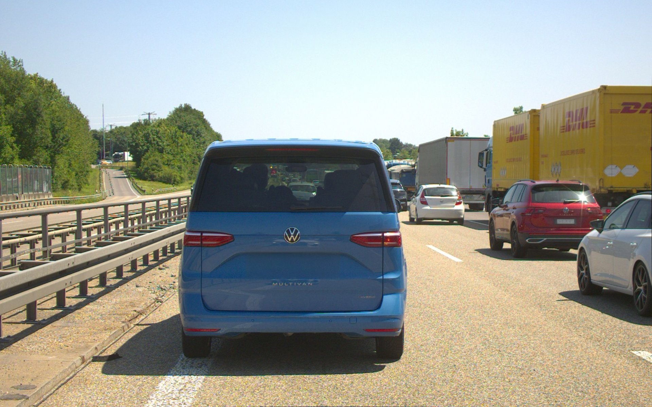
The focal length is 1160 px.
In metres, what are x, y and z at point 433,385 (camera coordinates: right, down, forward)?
(0.81, 1.38, 8.65)

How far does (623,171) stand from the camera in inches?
1173

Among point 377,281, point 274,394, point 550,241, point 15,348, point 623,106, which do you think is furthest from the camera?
point 623,106

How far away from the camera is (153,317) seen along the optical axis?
12.9m

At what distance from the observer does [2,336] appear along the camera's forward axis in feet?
33.8

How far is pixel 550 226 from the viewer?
76.8 ft

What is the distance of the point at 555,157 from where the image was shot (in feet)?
119

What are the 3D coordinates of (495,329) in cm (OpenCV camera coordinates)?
(178, 134, 1207)

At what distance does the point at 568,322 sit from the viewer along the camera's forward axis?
41.9 ft

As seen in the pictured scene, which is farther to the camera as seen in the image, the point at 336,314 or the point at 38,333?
the point at 38,333

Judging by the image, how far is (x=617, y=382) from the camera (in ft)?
29.2

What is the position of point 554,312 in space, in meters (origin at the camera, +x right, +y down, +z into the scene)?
(2.73, 1.33, 13.76)

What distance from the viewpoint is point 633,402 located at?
8108 mm

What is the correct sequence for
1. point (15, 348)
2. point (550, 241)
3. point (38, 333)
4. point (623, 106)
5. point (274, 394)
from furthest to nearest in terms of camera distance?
1. point (623, 106)
2. point (550, 241)
3. point (38, 333)
4. point (15, 348)
5. point (274, 394)

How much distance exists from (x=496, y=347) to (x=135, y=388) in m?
3.69

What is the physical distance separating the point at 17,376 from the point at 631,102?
23.7 m

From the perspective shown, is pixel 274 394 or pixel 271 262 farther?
pixel 271 262

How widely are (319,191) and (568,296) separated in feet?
24.1

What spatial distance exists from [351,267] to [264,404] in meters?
1.64

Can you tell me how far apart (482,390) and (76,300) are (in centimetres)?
605

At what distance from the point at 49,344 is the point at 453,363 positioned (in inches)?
138

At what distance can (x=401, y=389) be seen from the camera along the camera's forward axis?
8522mm

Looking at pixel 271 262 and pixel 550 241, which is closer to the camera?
pixel 271 262
